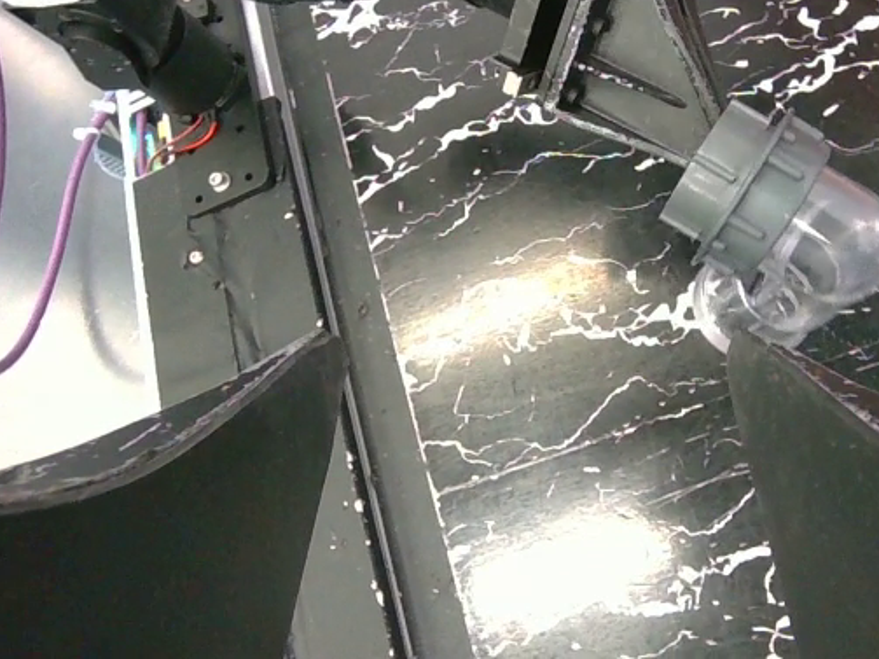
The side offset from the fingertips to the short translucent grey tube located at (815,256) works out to 0.101 m right.
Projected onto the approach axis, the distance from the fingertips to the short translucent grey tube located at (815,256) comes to 0.072 m.
